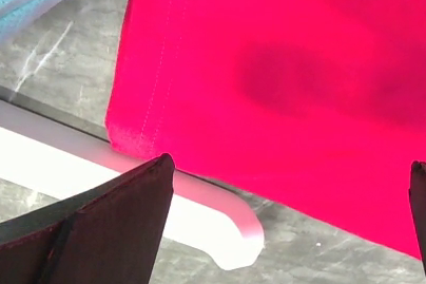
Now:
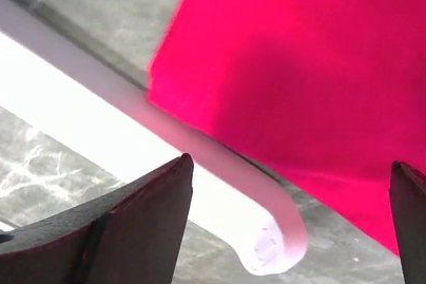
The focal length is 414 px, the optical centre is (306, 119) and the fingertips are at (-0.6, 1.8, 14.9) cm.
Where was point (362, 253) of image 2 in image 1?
[321, 238]
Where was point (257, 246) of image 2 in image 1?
[231, 248]
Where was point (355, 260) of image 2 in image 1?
[318, 245]
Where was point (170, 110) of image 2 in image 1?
[130, 152]
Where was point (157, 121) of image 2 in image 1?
[125, 164]
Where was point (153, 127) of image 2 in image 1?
[119, 168]
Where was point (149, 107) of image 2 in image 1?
[115, 155]
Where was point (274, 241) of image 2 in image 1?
[235, 238]
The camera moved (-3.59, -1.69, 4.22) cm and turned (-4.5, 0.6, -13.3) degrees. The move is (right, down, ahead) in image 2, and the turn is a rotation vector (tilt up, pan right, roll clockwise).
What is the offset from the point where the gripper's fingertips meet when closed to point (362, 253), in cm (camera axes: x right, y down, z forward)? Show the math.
Same point in image 1: (321, 238)
Lens distortion: small
Without the rotation = (321, 238) rotated by (4.5, -0.6, 13.3) degrees = (293, 204)
Parallax in x = 293 - 362 = -69 px
Pixels from centre = 293 - 306 = -13 px
Depth = (focal length * move right - pixels from centre * move ahead) / parallax = (414 * (-3.59) - (-13) * 4.22) / (-69) = (-1486.26 - (-54.86)) / (-69) = -1431.4 / (-69) = 20.7 cm
Right of the camera = (x - centre x) * depth / focal length = (362 - 306) * 20.7 / 414 = 2.8 cm
Down from the camera = (y - centre y) * depth / focal length = (253 - 119) * 20.7 / 414 = 6.7 cm
From the fingertips = (right, down, depth) - fingertips = (2.8, 6.7, 20.7) - (-0.6, 1.8, 14.9) = (3.4, 4.9, 5.8) cm
Would the fingertips close on that exact spot? no
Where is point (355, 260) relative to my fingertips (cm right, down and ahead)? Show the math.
Same point in image 1: (318, 245)
Lens distortion: small
Without the rotation = (318, 245) rotated by (4.5, -0.6, 13.3) degrees = (288, 209)
Parallax in x = 288 - 355 = -67 px
Pixels from centre = 288 - 306 = -18 px
Depth = (focal length * move right - pixels from centre * move ahead) / parallax = (414 * (-3.59) - (-18) * 4.22) / (-67) = (-1486.26 - (-75.96)) / (-67) = -1410.3 / (-67) = 21.0 cm
Right of the camera = (x - centre x) * depth / focal length = (355 - 306) * 21.0 / 414 = 2.5 cm
Down from the camera = (y - centre y) * depth / focal length = (260 - 119) * 21.0 / 414 = 7.2 cm
From the fingertips = (right, down, depth) - fingertips = (2.5, 7.2, 21.0) - (-0.6, 1.8, 14.9) = (3.1, 5.4, 6.1) cm
Would the fingertips close on that exact spot? no
